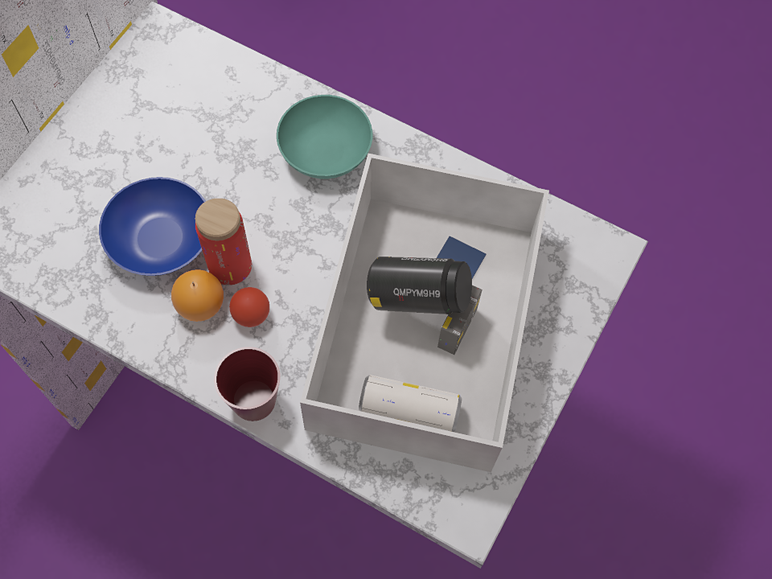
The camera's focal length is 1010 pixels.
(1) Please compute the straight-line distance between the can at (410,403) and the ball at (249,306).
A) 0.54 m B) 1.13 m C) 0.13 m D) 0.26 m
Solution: D
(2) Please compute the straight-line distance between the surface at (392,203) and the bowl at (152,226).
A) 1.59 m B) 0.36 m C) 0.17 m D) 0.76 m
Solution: B
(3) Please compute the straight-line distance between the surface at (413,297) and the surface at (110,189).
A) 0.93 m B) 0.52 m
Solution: B
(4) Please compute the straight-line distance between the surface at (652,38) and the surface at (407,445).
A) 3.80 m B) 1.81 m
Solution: B
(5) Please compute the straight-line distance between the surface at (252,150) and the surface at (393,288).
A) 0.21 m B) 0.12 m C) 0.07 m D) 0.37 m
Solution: D
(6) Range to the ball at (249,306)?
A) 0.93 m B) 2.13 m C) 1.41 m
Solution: C
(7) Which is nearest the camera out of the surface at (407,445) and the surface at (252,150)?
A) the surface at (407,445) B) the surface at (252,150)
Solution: A
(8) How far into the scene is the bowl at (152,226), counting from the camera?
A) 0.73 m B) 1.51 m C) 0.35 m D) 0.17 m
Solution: B
